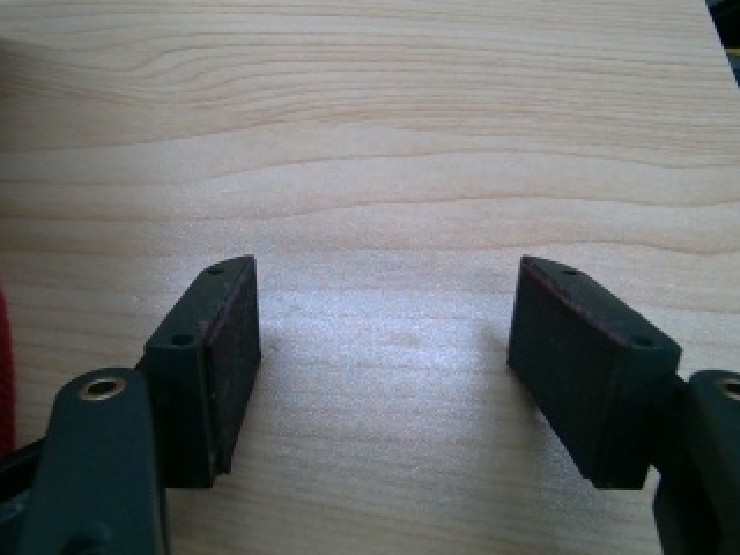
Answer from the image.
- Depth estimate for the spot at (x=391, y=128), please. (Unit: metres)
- roughly 0.144 metres
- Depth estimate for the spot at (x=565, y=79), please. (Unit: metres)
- roughly 0.158 metres
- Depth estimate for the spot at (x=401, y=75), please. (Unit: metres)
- roughly 0.155 metres
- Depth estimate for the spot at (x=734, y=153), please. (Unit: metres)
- roughly 0.146 metres
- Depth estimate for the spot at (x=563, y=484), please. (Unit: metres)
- roughly 0.102 metres
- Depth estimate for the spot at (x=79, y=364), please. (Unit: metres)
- roughly 0.107 metres
